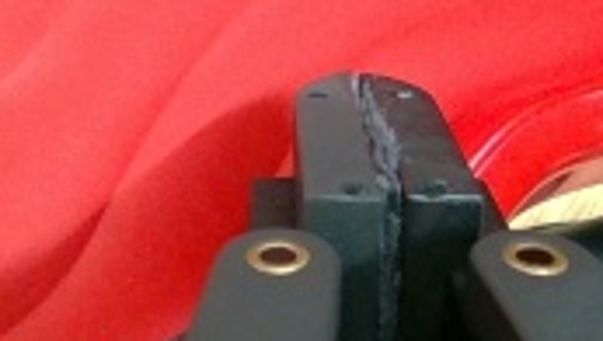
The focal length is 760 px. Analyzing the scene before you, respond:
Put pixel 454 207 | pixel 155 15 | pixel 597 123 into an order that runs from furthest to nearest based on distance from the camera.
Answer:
pixel 597 123 → pixel 155 15 → pixel 454 207

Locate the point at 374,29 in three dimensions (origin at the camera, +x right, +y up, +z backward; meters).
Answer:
(0.012, 0.023, -0.120)

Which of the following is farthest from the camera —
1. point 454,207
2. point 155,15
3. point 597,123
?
point 597,123

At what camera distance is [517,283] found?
0.068 meters

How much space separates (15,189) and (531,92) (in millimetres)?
88

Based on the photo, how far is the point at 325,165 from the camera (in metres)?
0.081

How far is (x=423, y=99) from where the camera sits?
0.316 ft

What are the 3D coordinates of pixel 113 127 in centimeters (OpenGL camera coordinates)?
(-2.4, 0.6, -9.7)

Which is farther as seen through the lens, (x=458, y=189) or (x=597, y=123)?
(x=597, y=123)

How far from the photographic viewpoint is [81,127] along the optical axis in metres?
0.095

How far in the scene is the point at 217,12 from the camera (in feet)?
0.347

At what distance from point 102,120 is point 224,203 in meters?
0.020

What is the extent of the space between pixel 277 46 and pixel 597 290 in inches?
2.36

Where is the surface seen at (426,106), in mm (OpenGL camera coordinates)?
(16, 8, -94)

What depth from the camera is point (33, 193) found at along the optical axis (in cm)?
9.1

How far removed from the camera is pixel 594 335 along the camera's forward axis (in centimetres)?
6.1

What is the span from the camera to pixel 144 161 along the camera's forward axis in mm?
99

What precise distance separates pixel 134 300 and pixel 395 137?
0.129ft

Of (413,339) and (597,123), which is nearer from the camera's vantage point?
(413,339)

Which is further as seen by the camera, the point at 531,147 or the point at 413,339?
the point at 531,147

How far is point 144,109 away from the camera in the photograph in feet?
0.325

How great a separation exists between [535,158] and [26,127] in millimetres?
74
